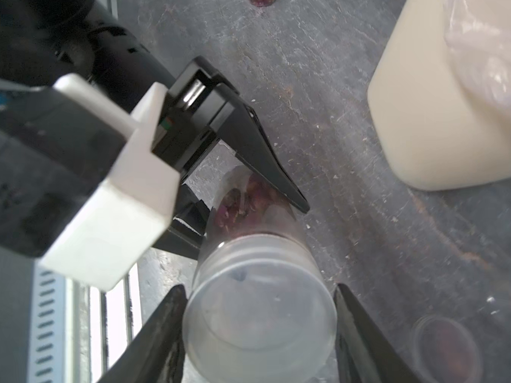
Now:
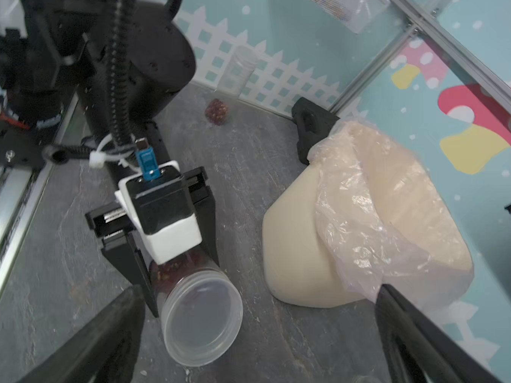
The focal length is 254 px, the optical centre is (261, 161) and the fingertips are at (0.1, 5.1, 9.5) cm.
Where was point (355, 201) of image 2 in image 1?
out of view
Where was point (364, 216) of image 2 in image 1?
out of view
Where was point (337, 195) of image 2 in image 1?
out of view
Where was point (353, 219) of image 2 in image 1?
out of view
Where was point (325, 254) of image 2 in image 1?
[489, 116]
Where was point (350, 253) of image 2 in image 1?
out of view
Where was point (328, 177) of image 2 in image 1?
out of view
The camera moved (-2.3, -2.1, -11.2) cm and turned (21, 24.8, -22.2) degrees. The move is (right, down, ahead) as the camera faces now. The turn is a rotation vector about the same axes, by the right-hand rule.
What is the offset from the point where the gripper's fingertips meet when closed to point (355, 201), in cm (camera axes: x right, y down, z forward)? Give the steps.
Same point in image 1: out of view, so can't triangulate
Depth by eye ≈ 29.5 cm
Right of the camera ≈ 11.0 cm
Down from the camera ≈ 4.3 cm
From the fingertips = (right, down, depth) − fingertips = (11.0, 4.3, 29.5) − (0.1, 5.1, 9.5) = (10.9, -0.8, 20.0) cm
Would the fingertips close on that exact spot? no
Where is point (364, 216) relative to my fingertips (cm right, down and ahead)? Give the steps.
Same point in image 1: out of view, so can't triangulate
Depth by eye ≈ 28.5 cm
Right of the camera ≈ 11.6 cm
Down from the camera ≈ 5.8 cm
From the fingertips = (right, down, depth) − fingertips = (11.6, 5.8, 28.5) − (0.1, 5.1, 9.5) = (11.5, 0.7, 19.0) cm
Would the fingertips close on that exact spot? no
